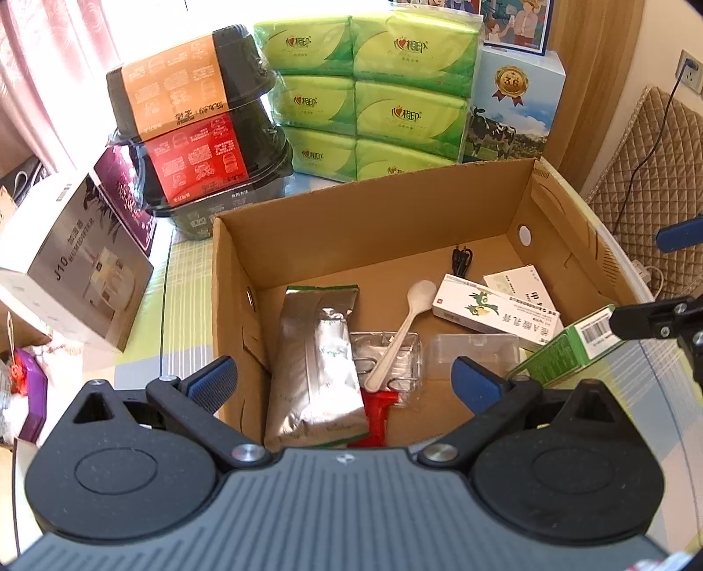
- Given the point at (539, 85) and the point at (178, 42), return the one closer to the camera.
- the point at (178, 42)
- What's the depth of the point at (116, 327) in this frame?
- 32.4 cm
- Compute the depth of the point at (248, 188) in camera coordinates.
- 36.2 cm
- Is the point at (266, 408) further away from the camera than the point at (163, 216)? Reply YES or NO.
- NO
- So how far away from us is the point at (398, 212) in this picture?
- 32.0 cm
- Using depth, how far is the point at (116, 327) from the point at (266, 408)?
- 22.3 cm
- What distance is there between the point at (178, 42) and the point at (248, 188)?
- 19.2 cm
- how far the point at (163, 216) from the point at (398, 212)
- 27.7 cm
